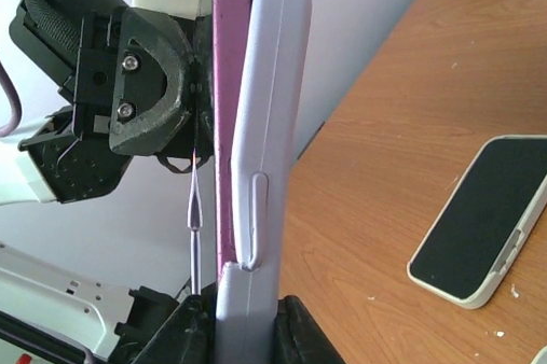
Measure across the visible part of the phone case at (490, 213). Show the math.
Real size ~ 15.2 cm
Endpoints: (440, 295), (538, 135)
Size in the image = sqrt((538 - 440)**2 + (295 - 135)**2) = 188 px
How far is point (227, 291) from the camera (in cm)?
8.1
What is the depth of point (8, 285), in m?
0.42
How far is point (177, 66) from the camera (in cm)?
15.1
